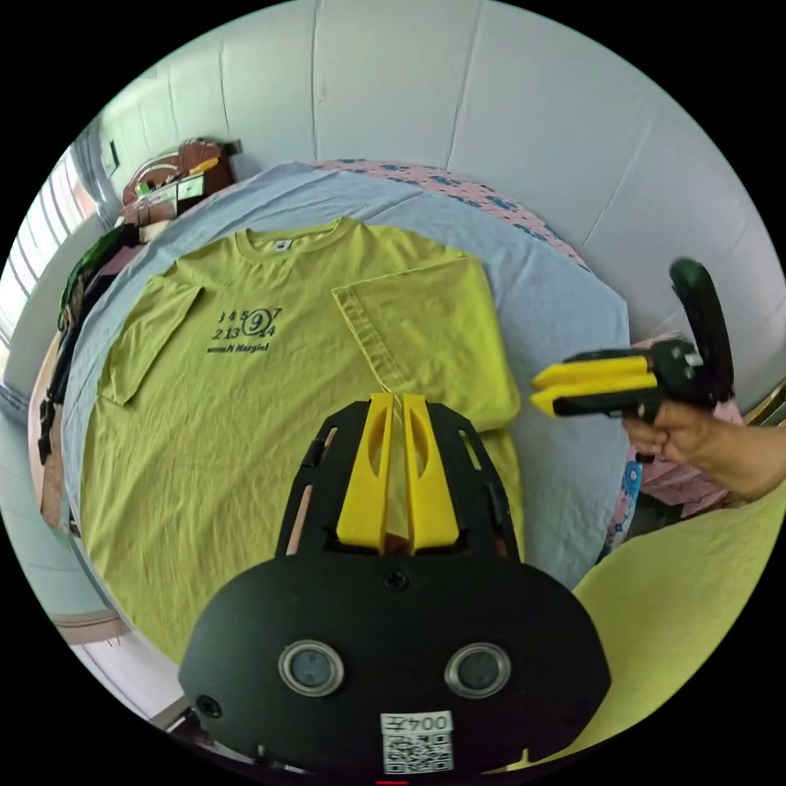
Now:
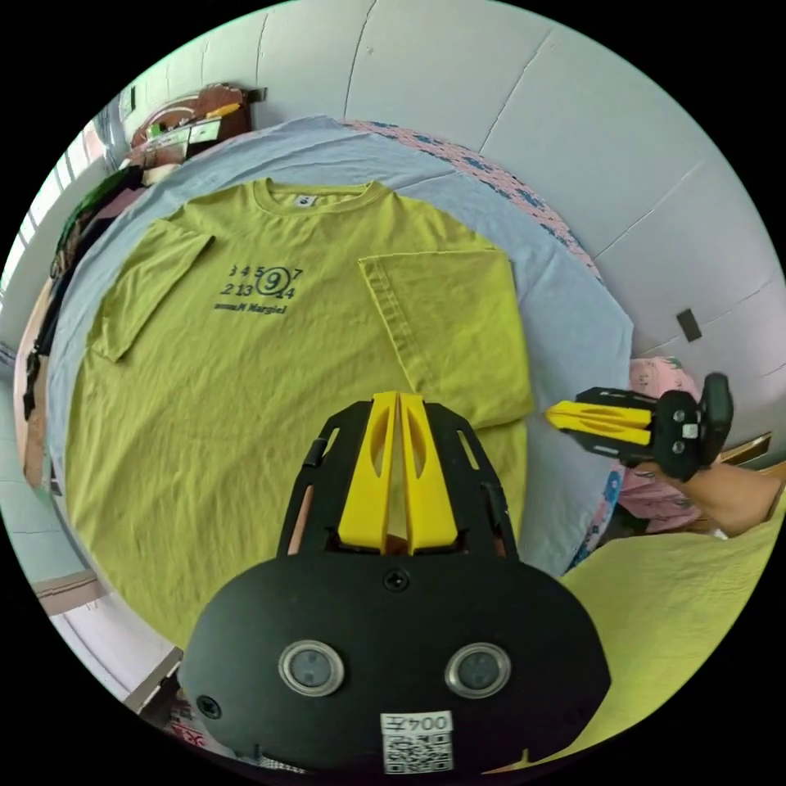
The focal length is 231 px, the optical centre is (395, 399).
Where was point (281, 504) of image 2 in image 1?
[271, 528]
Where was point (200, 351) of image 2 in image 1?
[196, 391]
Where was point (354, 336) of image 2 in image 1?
[330, 363]
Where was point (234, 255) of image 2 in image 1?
[222, 303]
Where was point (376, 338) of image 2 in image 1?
[352, 361]
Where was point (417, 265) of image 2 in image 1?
[388, 287]
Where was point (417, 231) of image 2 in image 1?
[386, 255]
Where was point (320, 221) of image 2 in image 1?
[296, 261]
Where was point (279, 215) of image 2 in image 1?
[260, 262]
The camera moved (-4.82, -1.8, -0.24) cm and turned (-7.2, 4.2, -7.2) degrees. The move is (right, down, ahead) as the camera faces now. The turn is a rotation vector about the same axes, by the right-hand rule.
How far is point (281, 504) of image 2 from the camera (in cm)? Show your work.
Match in image 1: (271, 528)
Lens distortion: too large to triangulate
Depth by eye ≈ 23.4 cm
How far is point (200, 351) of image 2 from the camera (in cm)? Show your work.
Match in image 1: (196, 391)
Lens distortion: too large to triangulate
Depth by eye ≈ 25.3 cm
